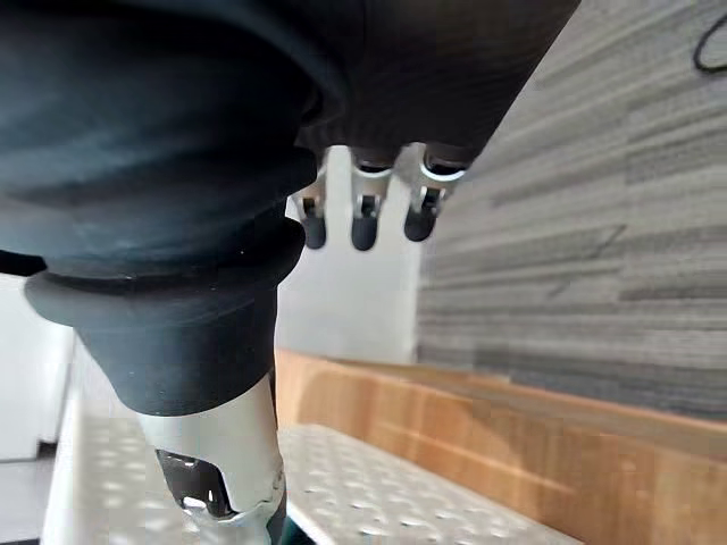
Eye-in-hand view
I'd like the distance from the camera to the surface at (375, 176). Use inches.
5.2 in.
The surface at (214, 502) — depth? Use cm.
7.5 cm.
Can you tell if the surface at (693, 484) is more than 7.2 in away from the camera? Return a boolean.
False
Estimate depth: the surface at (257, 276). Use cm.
6.0 cm.
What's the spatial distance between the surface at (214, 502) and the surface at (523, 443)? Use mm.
114 mm.
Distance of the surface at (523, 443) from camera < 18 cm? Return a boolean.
True
